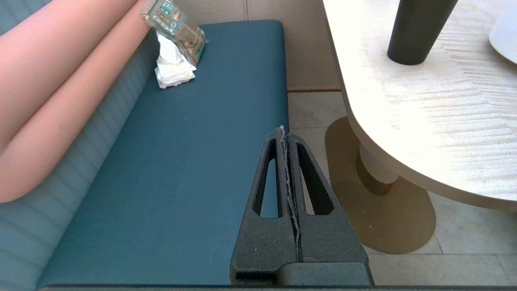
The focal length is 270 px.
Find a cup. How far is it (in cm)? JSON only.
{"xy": [416, 32], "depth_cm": 39.5}
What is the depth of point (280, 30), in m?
1.176
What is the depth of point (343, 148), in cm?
126.3
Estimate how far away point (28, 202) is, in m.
0.481
